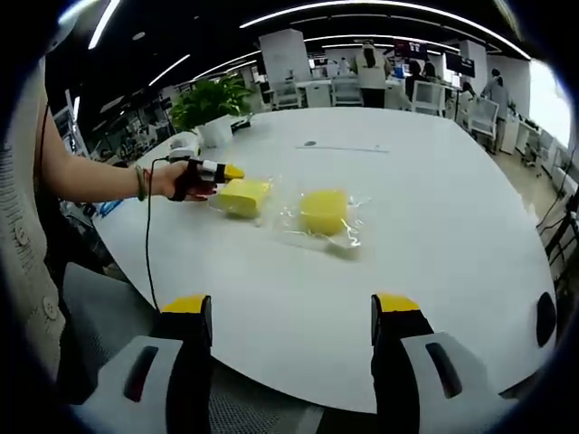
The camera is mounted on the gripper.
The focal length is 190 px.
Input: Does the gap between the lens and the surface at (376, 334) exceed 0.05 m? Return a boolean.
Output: True
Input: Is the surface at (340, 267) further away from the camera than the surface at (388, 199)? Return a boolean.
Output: False
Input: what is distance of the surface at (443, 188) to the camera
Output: Approximately 0.325 m
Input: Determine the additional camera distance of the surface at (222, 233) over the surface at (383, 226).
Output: Approximately 0.063 m
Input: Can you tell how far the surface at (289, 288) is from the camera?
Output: Approximately 0.249 m
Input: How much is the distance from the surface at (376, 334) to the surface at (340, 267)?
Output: Approximately 0.190 m
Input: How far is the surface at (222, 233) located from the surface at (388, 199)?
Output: Approximately 0.333 m
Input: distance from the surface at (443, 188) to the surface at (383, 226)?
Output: Approximately 0.206 m
